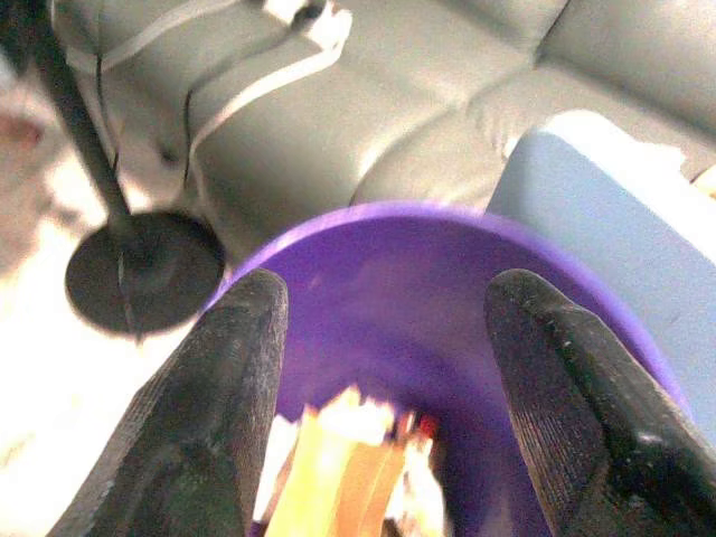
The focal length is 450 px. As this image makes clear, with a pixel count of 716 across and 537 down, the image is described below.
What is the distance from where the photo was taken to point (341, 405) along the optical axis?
1.472 feet

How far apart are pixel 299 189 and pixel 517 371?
21.53 inches

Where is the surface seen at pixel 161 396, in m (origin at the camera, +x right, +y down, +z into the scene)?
(-0.026, 0.018, 0.060)

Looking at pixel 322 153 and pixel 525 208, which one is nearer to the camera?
pixel 525 208

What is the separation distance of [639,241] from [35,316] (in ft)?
3.15

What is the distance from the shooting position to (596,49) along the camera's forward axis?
0.82m

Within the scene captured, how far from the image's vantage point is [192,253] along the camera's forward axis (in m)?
0.91

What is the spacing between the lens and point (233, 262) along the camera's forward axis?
2.911ft

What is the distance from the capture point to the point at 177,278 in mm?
875

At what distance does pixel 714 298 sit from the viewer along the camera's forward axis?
24.3 cm

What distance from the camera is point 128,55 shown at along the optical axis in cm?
67.8

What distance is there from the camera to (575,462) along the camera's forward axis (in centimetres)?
6.4

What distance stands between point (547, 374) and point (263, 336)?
0.05 m

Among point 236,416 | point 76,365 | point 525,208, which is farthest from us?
point 76,365

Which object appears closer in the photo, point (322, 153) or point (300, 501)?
point (300, 501)

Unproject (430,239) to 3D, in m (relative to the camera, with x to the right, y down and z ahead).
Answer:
(0.048, -0.014, 0.303)

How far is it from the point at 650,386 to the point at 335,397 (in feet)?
1.33

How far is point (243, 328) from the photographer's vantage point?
7.2cm

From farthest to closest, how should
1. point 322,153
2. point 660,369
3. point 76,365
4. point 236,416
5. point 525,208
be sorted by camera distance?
point 76,365 → point 322,153 → point 525,208 → point 660,369 → point 236,416

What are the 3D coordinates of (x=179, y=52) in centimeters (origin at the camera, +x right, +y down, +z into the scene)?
(-25.8, -30.2, 65.5)

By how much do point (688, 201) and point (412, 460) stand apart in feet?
1.04

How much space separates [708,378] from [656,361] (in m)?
0.04
